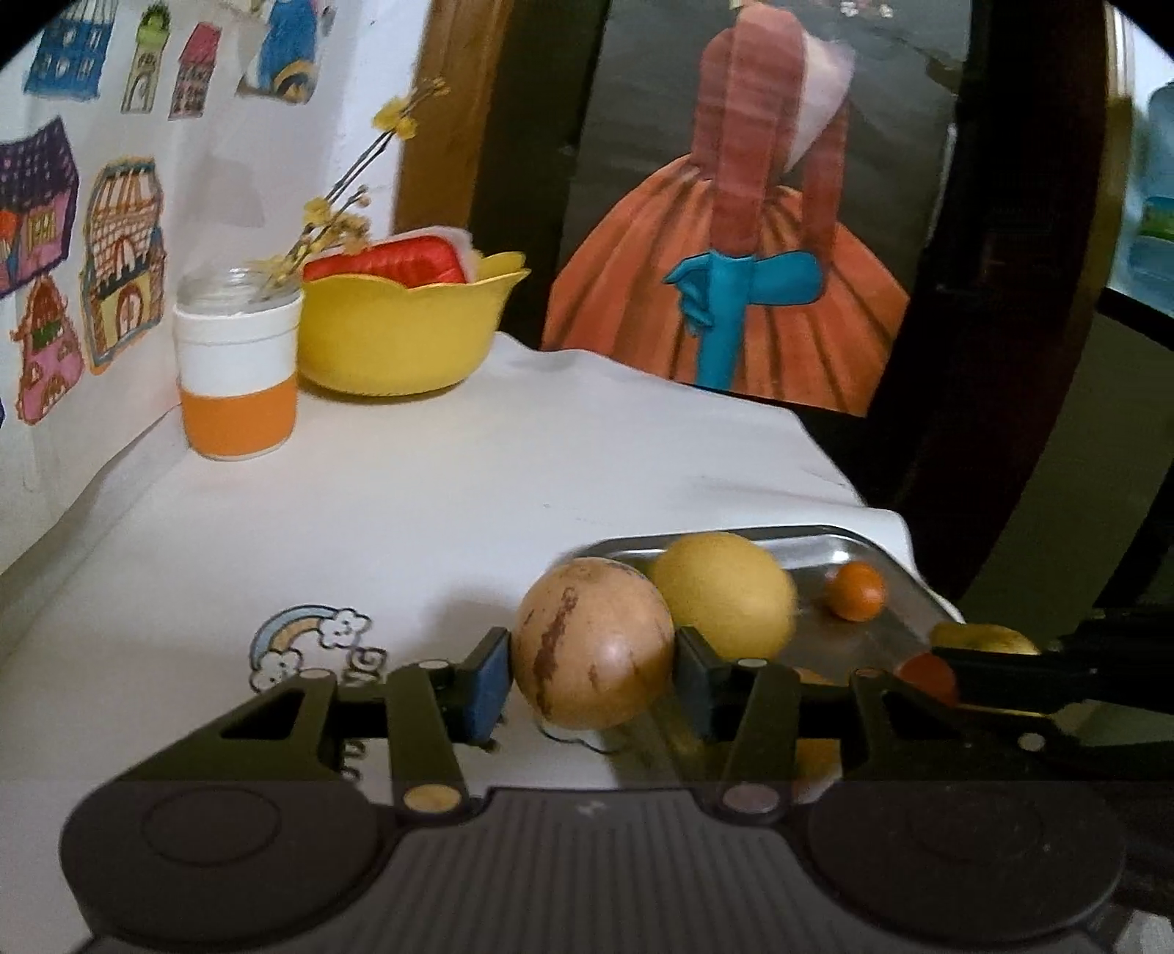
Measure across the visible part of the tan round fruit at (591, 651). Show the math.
True span ≈ 4.7 cm
Edge pixels: (591, 558), (591, 729)
Apparent span = 729 - 558 = 171 px
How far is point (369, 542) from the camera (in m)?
0.25
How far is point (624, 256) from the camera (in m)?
0.71
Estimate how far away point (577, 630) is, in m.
0.14
